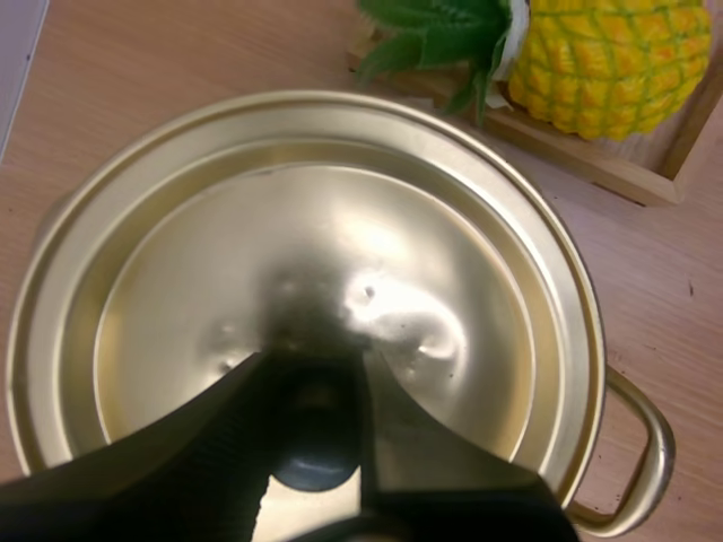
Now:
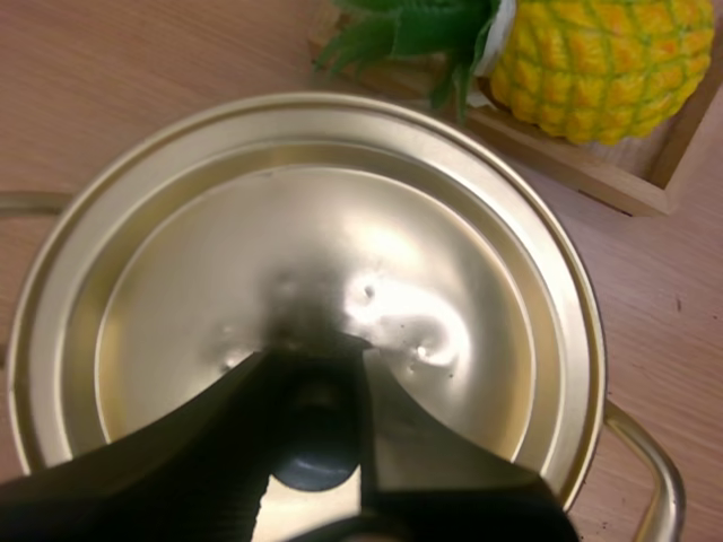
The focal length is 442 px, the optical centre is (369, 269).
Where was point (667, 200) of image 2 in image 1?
[675, 191]
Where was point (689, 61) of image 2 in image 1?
[686, 64]
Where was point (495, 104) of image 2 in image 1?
[512, 105]
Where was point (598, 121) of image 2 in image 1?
[604, 119]
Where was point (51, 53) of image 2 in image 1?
[126, 68]
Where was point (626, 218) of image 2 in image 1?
[639, 208]
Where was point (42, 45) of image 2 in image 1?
[119, 61]
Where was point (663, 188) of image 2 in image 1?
[672, 179]
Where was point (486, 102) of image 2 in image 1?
[504, 103]
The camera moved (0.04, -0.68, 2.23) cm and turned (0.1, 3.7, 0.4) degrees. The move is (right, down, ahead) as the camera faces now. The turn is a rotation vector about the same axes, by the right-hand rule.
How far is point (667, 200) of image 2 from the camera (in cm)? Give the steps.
Same point in image 1: (675, 191)
Lens distortion: small
With the camera's turn undone = (675, 191) rotated by (-0.1, -3.7, -0.4) degrees = (634, 193)
Shift in x = 634 - 667 = -33 px
Pixels from centre = 634 - 369 = 265 px
Depth = (focal length · move right - pixels from centre · move ahead) / shift = (442 · 0.04 - 265 · 2.23) / (-33) = (17.68 - 590.95) / (-33) = -573.27 / (-33) = 17.4 cm
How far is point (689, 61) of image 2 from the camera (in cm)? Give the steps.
Same point in image 1: (686, 64)
Lens distortion: small
With the camera's turn undone = (686, 64) rotated by (-0.1, -3.7, -0.4) degrees = (643, 72)
Shift in x = 643 - 689 = -46 px
Pixels from centre = 643 - 369 = 274 px
Depth = (focal length · move right - pixels from centre · move ahead) / shift = (442 · 0.04 - 274 · 2.23) / (-46) = (17.68 - 611.02) / (-46) = -593.34 / (-46) = 12.9 cm
